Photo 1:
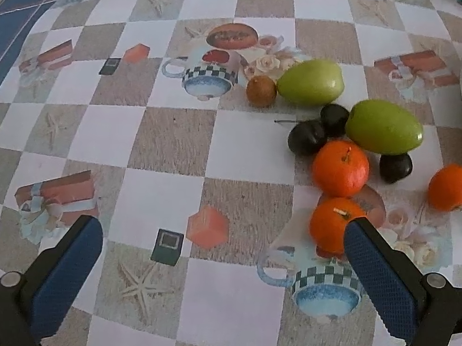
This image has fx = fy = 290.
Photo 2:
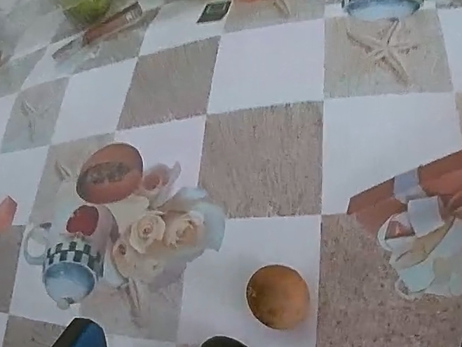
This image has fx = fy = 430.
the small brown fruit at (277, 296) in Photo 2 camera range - 16.2 centimetres
